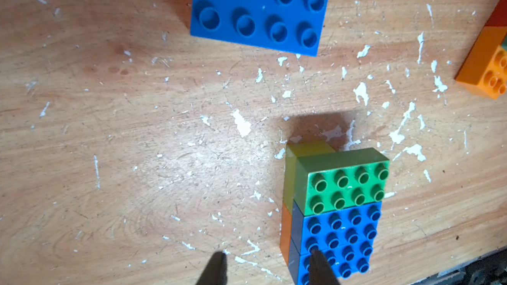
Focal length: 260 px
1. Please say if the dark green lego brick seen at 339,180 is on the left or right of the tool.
right
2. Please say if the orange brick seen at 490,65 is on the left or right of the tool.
right
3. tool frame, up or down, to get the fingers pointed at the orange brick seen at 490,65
up
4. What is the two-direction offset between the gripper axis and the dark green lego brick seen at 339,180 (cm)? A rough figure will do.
right 5, down 2
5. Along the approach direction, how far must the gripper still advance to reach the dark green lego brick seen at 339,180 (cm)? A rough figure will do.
7
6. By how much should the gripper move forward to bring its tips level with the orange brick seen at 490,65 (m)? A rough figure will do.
0.15
